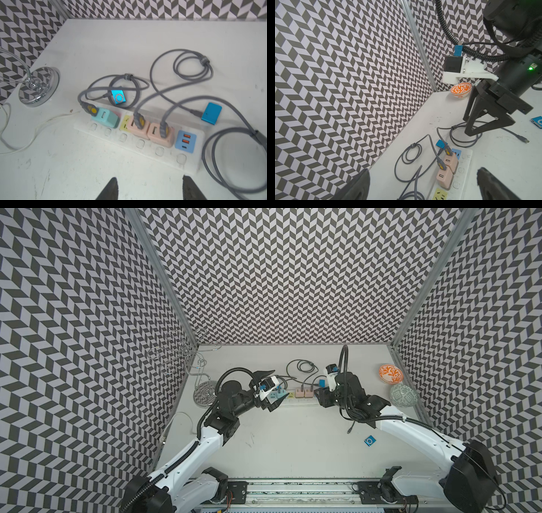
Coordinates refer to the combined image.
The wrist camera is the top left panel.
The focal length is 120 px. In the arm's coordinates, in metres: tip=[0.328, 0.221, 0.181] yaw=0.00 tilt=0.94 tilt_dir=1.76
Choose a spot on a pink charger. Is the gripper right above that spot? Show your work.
Pink charger: at (160, 133)
Where the gripper would land: (167, 178)
Offset right in the image ≈ -0.001 m
Offset up in the image ≈ 0.066 m
Image right, in the arm's axes = (cos(yaw), sin(yaw)) = (cos(0.00), sin(0.00)) = (1.000, 0.000)
Image up, in the arm's axes = (-sin(yaw), cos(yaw)) = (0.000, 1.000)
Move = offset right * image right + offset up * image up = -0.001 * (1.000, 0.000) + 0.066 * (0.000, 1.000) = (-0.001, 0.066) m
Goal = tip + move = (0.328, 0.221) + (-0.001, 0.066) = (0.327, 0.287) m
Distance to move = sqrt((-0.001)^2 + 0.066^2) = 0.066 m
Lined up (within 0.02 m)? 0.066 >= 0.02, so no
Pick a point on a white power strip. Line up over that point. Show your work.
White power strip: at (141, 145)
Where the gripper would land: (167, 178)
Offset right in the image ≈ -0.045 m
Offset up in the image ≈ 0.058 m
Image right, in the arm's axes = (cos(yaw), sin(yaw)) = (cos(0.00), sin(0.00)) = (1.000, 0.000)
Image up, in the arm's axes = (-sin(yaw), cos(yaw)) = (0.000, 1.000)
Move = offset right * image right + offset up * image up = -0.045 * (1.000, 0.000) + 0.058 * (0.000, 1.000) = (-0.045, 0.058) m
Goal = tip + move = (0.328, 0.221) + (-0.045, 0.058) = (0.283, 0.279) m
Distance to move = sqrt((-0.045)^2 + 0.058^2) = 0.073 m
Lined up to begin with (within 0.02 m)? 0.073 >= 0.02, so no
